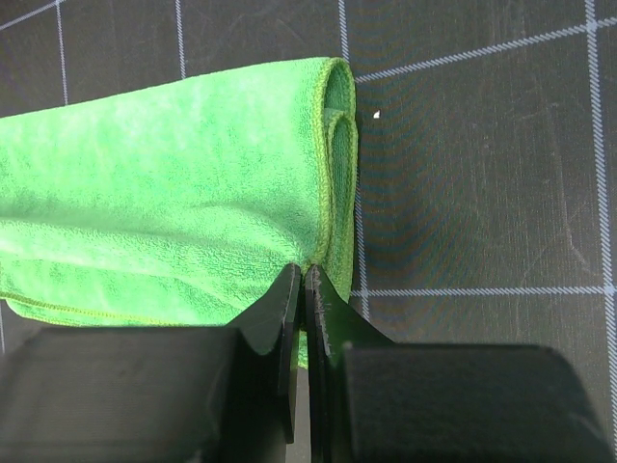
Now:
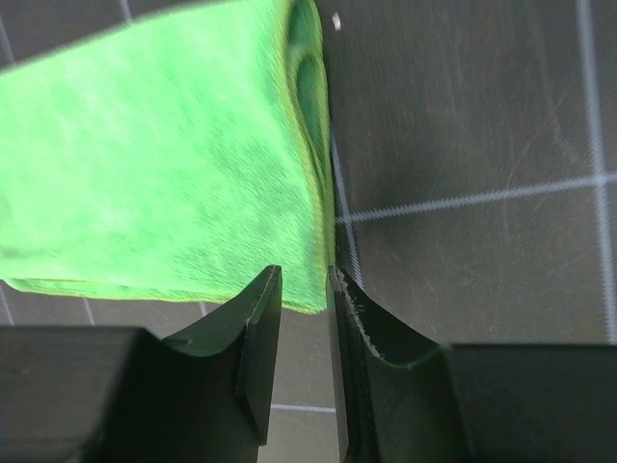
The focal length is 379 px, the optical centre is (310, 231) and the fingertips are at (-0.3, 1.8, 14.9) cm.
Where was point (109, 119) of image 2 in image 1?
[146, 155]
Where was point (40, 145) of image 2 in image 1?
[75, 174]
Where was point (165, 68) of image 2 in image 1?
[207, 113]
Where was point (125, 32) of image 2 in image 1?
[180, 81]
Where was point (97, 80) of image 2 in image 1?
[144, 120]
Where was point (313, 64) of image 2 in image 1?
[348, 130]
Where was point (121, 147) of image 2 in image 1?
[153, 181]
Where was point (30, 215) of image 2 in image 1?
[51, 240]
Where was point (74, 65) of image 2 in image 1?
[126, 105]
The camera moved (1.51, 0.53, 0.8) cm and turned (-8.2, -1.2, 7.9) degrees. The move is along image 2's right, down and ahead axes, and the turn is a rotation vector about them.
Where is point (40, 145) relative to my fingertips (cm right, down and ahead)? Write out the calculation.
Match in image 1: (75, 174)
Lens distortion: small
With the camera's turn undone = (75, 174) rotated by (8.2, 1.2, -7.9) degrees = (71, 152)
Disparity in x = 71 - 40 = 31 px
Pixels from centre = 71 - 310 = -239 px
Depth = (focal length × move right - pixels from centre × move ahead) / disparity = (379 × 1.51 - (-239) × 0.8) / 31 = (572.29 - (-191.2)) / 31 = 763.49 / 31 = 24.6 cm
Right of the camera ≈ -17.8 cm
Down from the camera ≈ -5.7 cm
From the fingertips = (right, down, depth) - fingertips = (-17.8, -5.7, 24.6) - (-0.3, 1.8, 14.9) = (-17.5, -7.5, 9.7) cm
Between the fingers? no
